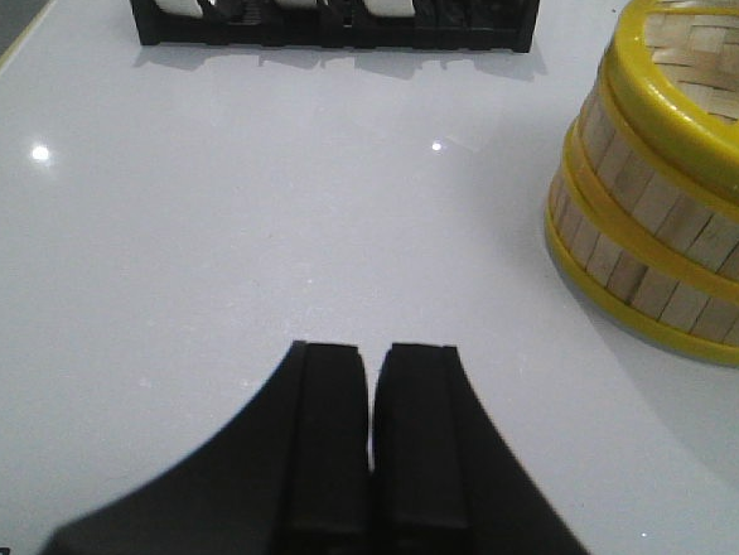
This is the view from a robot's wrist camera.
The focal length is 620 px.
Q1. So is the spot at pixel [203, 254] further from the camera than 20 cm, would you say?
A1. yes

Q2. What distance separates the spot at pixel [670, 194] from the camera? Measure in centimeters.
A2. 31.2 cm

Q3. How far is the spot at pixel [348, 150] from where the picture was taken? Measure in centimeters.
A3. 51.3 cm

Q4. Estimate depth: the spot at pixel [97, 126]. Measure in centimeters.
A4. 52.7 cm

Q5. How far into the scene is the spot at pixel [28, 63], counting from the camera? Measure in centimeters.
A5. 59.2 cm

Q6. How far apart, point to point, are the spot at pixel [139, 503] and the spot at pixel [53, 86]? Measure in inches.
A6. 23.5 in

